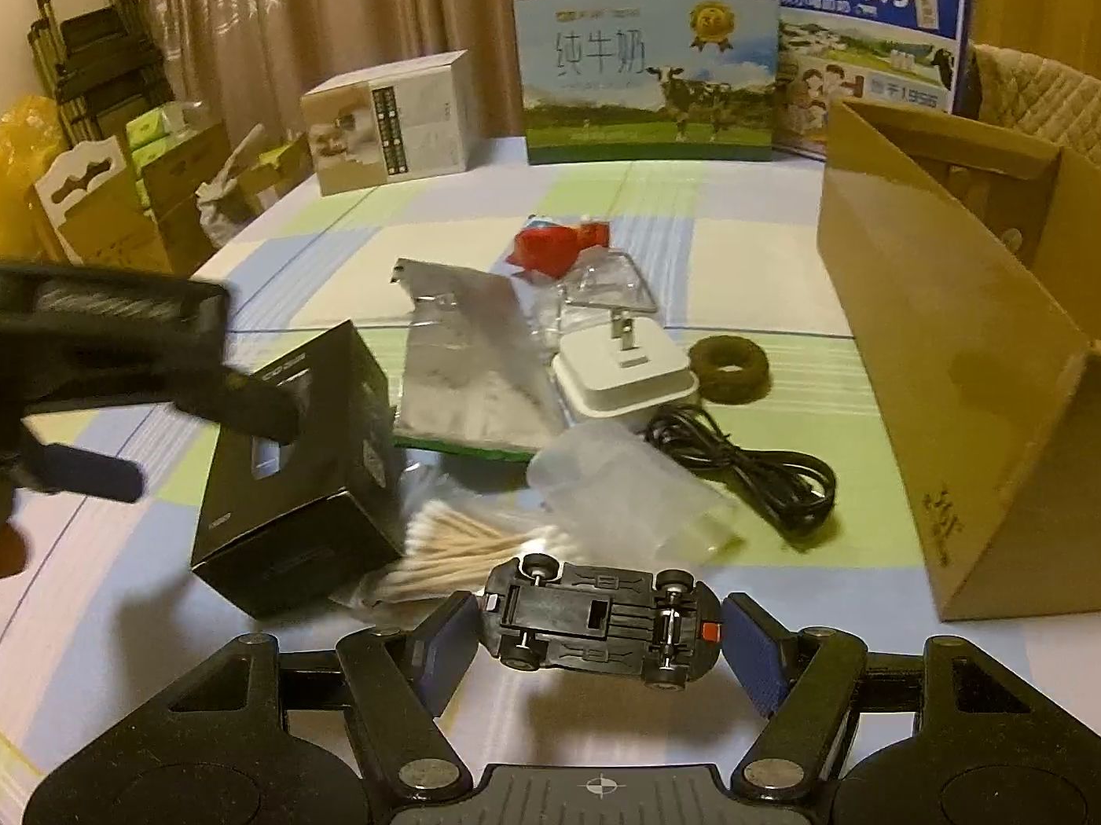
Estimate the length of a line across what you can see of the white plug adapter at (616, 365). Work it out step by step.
True size ≈ 6.7 cm
Edges: (553, 380), (683, 350)
Size in the image = √((683 - 553)² + (380 - 350)²) = 133 px
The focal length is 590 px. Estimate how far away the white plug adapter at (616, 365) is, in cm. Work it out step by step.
Depth = focal length · true size / size in the image = 590 · 6.7 / 133 = 29.7 cm
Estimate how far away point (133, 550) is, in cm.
24.1
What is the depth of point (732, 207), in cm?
48.3
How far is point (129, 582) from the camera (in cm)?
22.6
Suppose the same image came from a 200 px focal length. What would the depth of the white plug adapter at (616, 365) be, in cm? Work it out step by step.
Depth = focal length · true size / size in the image = 200 · 6.7 / 133 = 10.1 cm
